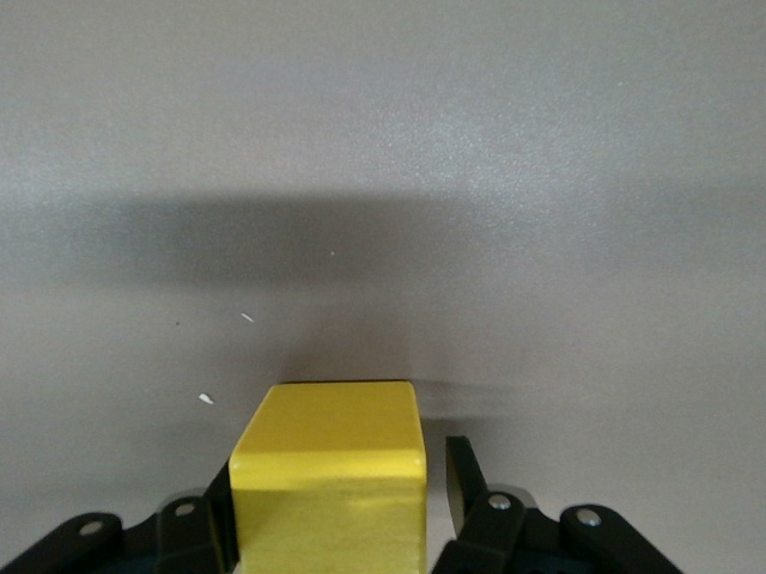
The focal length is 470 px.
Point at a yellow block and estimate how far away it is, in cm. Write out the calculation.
Position in the image: (328, 459)
Edges: (230, 477), (425, 477)
Size in pixels = 425 - 230 = 195 px
Actual size ~ 4.8 cm
Distance from the camera = focal length * actual size / size in pixels = 470 * 4.8 / 195 = 11.6 cm
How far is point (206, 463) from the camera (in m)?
0.166
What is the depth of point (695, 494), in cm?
16.9
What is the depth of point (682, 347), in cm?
15.9
